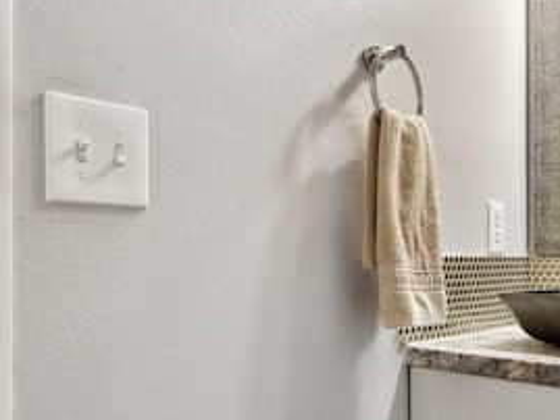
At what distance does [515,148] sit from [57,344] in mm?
1282

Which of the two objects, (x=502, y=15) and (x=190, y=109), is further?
(x=502, y=15)

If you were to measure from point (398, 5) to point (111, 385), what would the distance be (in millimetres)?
893

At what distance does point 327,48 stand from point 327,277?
0.39 metres

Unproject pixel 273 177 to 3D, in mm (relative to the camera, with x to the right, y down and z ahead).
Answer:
(-9, -46, 983)

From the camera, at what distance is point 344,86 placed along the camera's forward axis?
1122 mm

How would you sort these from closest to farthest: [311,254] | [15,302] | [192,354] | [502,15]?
[15,302] < [192,354] < [311,254] < [502,15]

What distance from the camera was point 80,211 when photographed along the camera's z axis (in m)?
0.76

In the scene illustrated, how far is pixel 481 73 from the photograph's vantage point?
150 centimetres

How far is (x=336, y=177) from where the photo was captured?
1.09 m

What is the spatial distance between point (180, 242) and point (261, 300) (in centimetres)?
17

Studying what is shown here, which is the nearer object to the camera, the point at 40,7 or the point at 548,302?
the point at 40,7

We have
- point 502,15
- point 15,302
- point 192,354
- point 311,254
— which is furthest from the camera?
point 502,15

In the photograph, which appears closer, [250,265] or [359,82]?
[250,265]

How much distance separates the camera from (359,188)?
113 centimetres

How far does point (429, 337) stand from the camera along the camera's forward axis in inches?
49.3

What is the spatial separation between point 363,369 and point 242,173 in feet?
1.41

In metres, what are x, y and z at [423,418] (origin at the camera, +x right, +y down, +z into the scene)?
(0.28, 0.40, 1.16)

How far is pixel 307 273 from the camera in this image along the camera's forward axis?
1.03 metres

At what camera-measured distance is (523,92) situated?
1.67 meters

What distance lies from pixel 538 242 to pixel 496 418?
71cm

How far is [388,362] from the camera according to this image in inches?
45.5

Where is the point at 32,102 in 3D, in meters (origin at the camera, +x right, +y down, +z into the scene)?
(-0.28, -0.12, 0.73)
